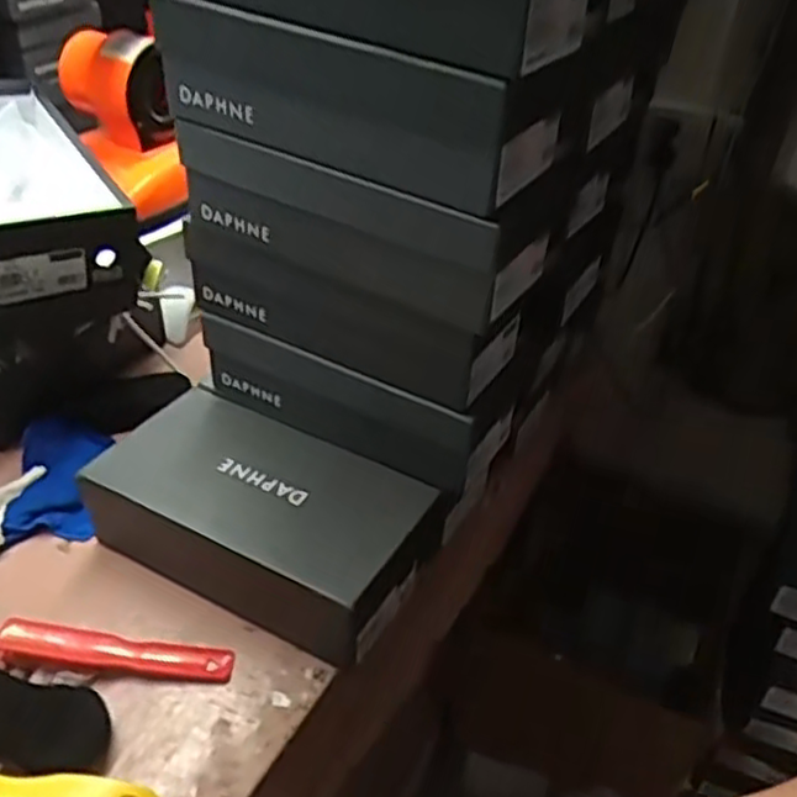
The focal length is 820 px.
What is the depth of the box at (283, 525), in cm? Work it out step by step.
Edges: (96, 458), (398, 608)
Physical size ≈ 32.0 cm
Size in the image = √((398 - 96)² + (608 - 458)²) = 337 px
Depth = focal length × physical size / size in the image = 820 × 32.0 / 337 = 77.9 cm
